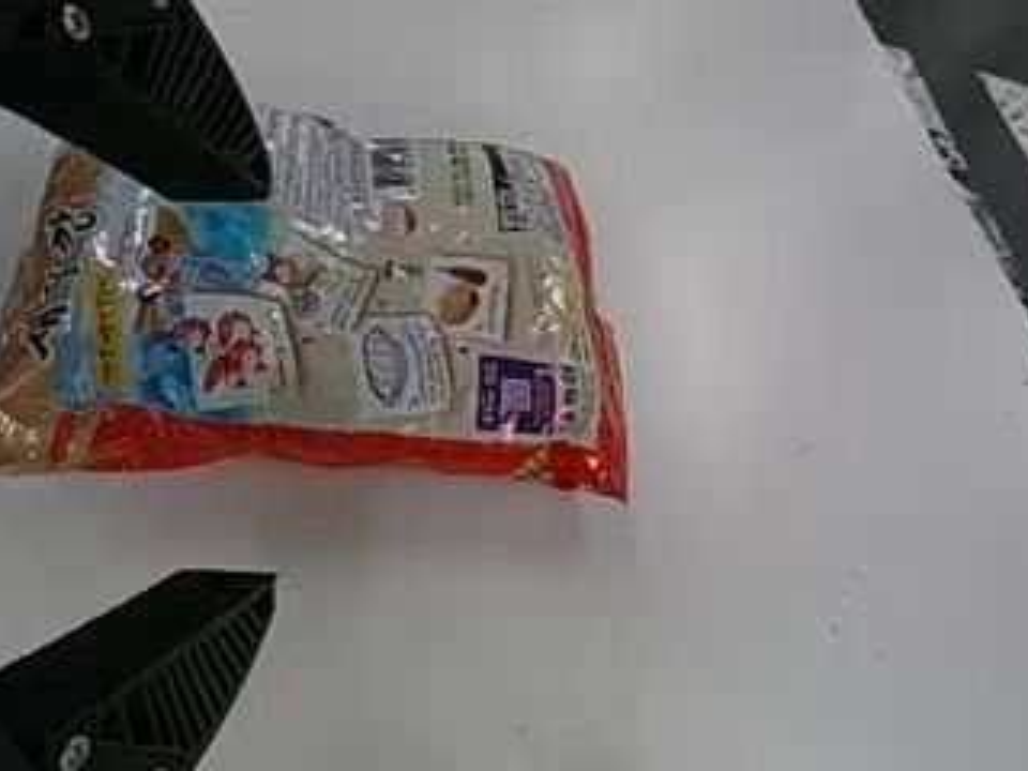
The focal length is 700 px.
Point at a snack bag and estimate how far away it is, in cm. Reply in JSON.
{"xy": [351, 322], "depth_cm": 23.6}
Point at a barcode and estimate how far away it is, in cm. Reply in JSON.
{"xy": [393, 152], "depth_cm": 28.5}
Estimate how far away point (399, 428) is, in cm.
23.0
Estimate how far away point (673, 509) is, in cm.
29.8
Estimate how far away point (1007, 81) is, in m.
2.49
